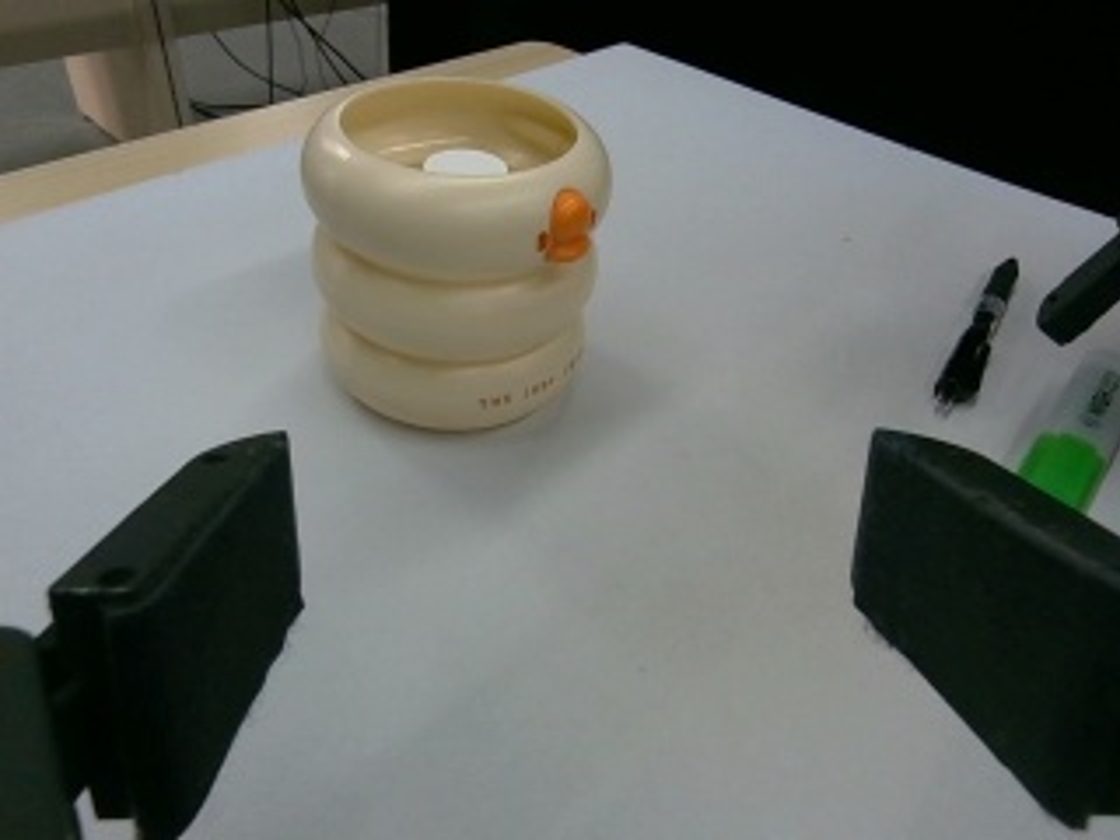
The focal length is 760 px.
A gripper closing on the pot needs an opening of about 9.2 centimetres.
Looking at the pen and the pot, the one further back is the pen.
